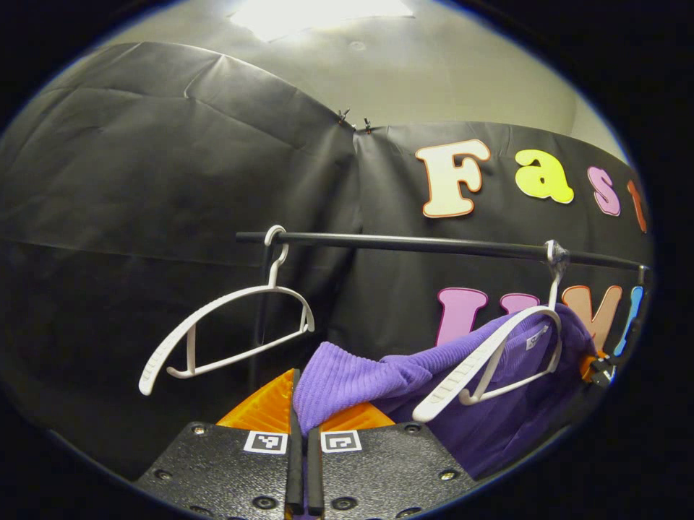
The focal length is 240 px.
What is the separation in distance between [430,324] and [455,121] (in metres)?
0.879

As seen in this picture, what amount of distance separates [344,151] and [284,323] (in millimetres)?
736

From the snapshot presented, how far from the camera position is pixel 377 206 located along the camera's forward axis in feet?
2.676

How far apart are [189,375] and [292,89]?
36.76 inches

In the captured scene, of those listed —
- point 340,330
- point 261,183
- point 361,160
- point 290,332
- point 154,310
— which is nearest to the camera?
point 154,310

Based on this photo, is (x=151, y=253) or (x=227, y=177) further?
(x=227, y=177)

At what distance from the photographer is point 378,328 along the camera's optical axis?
2.268ft

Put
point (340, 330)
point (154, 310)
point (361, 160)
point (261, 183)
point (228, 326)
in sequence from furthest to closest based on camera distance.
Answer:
point (361, 160) → point (340, 330) → point (261, 183) → point (228, 326) → point (154, 310)

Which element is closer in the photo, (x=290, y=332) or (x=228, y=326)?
(x=228, y=326)

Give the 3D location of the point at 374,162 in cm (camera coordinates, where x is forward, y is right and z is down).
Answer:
(87.5, 12.6, -45.1)

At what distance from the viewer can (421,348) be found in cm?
61.1

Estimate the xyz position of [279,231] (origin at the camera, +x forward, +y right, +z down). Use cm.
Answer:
(28.9, -8.7, -4.3)

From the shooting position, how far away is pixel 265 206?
49.0cm

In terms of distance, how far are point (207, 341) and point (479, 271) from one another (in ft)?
2.293

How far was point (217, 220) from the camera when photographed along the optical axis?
38.1cm

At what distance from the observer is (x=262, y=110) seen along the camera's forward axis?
1.608 ft

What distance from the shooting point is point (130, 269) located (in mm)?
235

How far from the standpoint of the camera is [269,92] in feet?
1.676

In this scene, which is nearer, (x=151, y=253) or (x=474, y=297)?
(x=151, y=253)

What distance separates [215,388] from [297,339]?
0.292 m

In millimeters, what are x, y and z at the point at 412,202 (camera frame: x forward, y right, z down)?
(749, 229, -219)

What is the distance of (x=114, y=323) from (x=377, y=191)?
2.888 feet

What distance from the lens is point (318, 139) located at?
69.2 cm
